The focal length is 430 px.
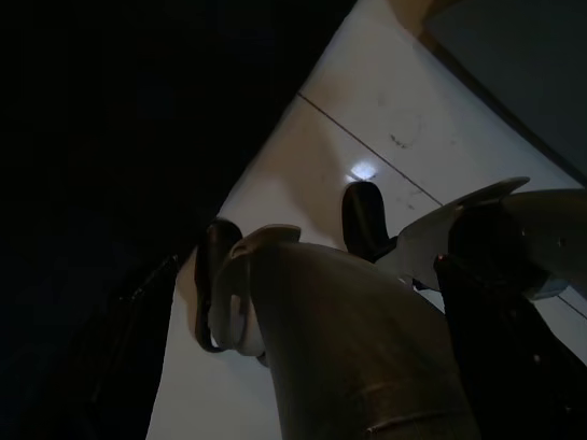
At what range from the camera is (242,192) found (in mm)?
649

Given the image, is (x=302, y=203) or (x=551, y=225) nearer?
(x=551, y=225)

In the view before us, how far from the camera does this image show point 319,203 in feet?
2.23

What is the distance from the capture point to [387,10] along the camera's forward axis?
2.231 ft

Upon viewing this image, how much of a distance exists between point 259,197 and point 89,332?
0.58 meters

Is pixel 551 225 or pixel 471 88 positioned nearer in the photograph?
pixel 551 225

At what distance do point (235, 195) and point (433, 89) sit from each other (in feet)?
1.19

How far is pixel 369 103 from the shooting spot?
683 mm

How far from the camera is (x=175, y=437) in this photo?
0.65 meters

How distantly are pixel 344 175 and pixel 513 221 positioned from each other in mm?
366

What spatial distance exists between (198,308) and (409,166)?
0.41m

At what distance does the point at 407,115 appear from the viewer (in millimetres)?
700

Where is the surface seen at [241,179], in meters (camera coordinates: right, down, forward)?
(-0.078, -0.062, 0.649)

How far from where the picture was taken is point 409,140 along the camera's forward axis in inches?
27.82

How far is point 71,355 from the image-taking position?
2.92 inches

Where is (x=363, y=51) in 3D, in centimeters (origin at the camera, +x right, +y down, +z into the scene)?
(10.9, -26.5, 67.7)

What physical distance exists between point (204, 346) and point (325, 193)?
301 mm

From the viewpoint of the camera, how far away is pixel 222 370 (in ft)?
2.15

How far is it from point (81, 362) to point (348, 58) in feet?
2.20

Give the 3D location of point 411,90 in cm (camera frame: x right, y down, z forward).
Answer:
(18.9, -20.7, 69.6)

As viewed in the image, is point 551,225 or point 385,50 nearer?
point 551,225
